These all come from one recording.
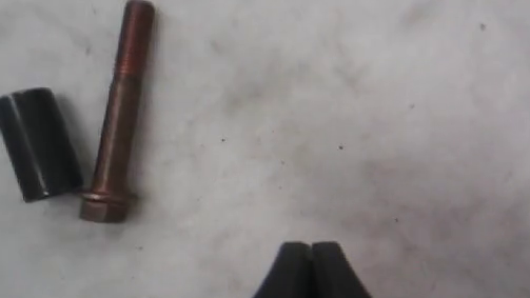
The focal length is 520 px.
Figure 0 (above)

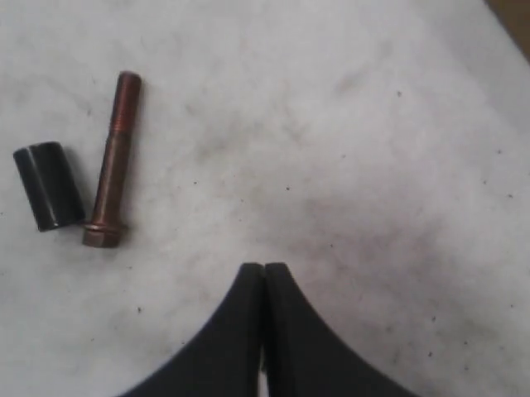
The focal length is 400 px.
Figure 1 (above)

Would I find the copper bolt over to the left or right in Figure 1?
left

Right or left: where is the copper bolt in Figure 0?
left

